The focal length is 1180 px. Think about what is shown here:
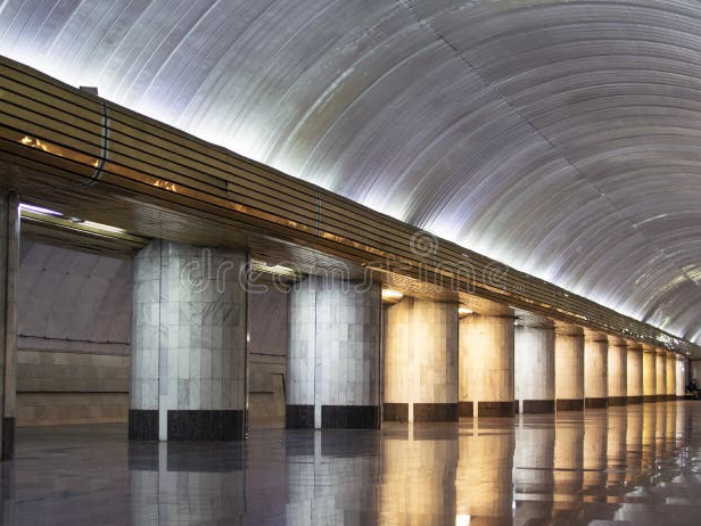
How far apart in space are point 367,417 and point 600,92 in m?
8.61

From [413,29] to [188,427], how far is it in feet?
25.8

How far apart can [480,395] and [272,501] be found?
28.7 meters

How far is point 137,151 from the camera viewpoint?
48.8 ft

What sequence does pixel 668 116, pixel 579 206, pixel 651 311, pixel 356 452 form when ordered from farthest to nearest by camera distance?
1. pixel 651 311
2. pixel 579 206
3. pixel 668 116
4. pixel 356 452

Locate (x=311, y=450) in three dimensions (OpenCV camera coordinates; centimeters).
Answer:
(-58, 276, 1737)

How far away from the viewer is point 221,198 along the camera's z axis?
55.3 ft

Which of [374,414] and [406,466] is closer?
[406,466]

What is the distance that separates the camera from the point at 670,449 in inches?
682

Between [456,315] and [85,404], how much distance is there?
33.8 ft

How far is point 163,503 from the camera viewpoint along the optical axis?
30.6 feet

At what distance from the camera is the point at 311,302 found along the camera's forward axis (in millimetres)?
26160

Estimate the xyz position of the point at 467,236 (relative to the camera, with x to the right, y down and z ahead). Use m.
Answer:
(2.93, -0.67, 29.56)

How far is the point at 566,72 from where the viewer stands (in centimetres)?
2163

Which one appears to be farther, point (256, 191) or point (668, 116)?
point (668, 116)

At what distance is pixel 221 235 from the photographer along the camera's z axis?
1930 cm

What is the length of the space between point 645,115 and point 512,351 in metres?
14.6

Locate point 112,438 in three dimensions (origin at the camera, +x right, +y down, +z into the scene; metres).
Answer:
(-4.23, 3.12, 20.86)

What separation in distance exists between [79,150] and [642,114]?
1510 cm

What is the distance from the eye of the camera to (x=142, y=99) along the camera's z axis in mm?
16017

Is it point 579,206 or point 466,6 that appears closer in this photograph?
point 466,6

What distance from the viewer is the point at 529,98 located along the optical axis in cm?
2310

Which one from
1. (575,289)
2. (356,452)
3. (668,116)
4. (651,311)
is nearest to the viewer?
(356,452)
